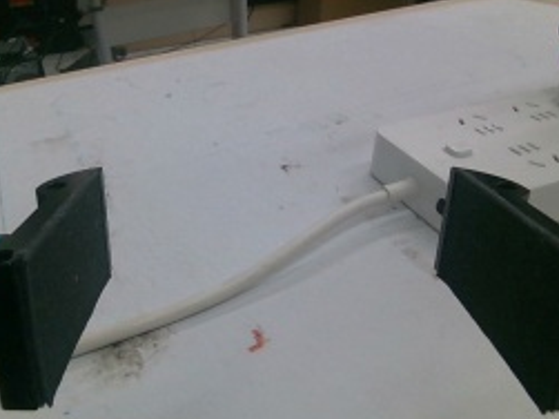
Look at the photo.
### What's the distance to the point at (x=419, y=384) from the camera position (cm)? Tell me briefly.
The z-distance from the camera to the point at (x=419, y=384) is 18.9 centimeters.

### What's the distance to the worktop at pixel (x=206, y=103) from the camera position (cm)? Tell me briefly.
The z-distance from the camera to the worktop at pixel (x=206, y=103) is 39.6 centimeters.

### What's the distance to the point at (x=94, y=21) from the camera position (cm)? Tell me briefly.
The z-distance from the camera to the point at (x=94, y=21) is 168.8 centimeters.

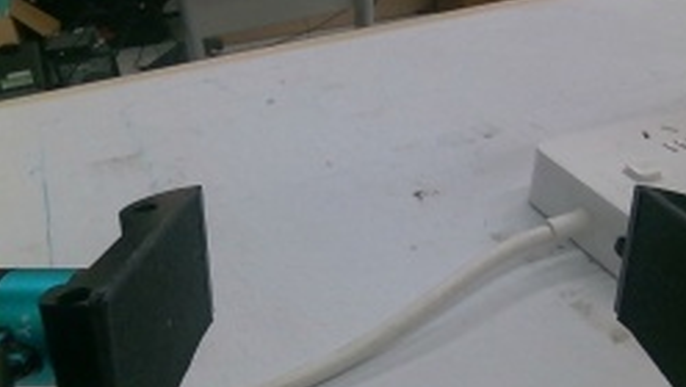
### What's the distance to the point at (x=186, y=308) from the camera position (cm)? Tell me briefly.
The z-distance from the camera to the point at (x=186, y=308) is 9.5 centimeters.

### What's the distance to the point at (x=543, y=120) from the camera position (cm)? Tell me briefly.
The z-distance from the camera to the point at (x=543, y=120) is 36.1 centimeters.

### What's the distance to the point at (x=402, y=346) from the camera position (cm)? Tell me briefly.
The z-distance from the camera to the point at (x=402, y=346) is 21.5 centimeters.

